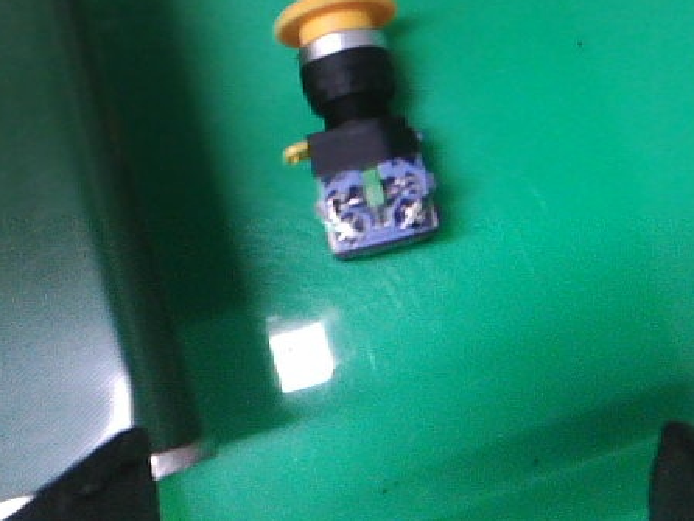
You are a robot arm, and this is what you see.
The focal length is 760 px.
**Is the green tray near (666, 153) less than 40 cm from where the fingers end?**
yes

